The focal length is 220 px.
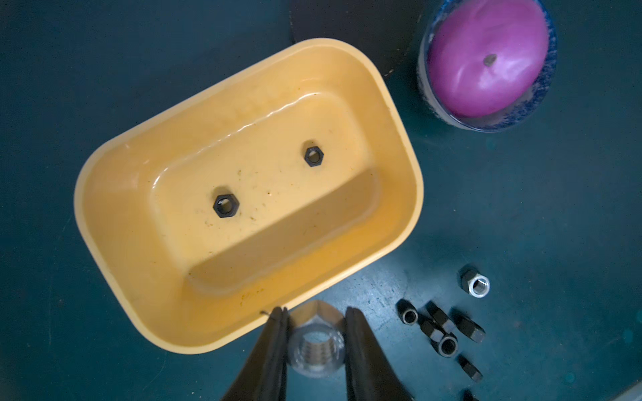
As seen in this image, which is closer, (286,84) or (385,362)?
(385,362)

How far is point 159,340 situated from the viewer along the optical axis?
16.9 cm

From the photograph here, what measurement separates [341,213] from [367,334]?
0.160 meters

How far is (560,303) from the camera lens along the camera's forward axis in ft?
0.862

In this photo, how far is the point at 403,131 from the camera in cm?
16.9

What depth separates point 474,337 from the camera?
23.4 centimetres

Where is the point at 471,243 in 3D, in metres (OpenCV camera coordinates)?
(0.172, 0.051, 0.250)

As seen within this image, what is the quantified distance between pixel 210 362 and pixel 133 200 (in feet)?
0.569

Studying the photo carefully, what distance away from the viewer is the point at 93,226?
0.163 m

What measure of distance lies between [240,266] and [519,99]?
0.294m

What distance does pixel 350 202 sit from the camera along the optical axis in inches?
9.24

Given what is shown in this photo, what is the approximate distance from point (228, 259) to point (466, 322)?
0.852ft

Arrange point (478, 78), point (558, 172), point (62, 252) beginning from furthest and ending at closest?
point (558, 172)
point (62, 252)
point (478, 78)

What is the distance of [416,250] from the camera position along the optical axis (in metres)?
0.246

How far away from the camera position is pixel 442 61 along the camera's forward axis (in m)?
0.172

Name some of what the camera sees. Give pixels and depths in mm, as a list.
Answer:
- silver nut (316,347): 86 mm

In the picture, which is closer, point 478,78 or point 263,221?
point 478,78

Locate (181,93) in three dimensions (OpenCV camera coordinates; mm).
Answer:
(-132, -92, 218)
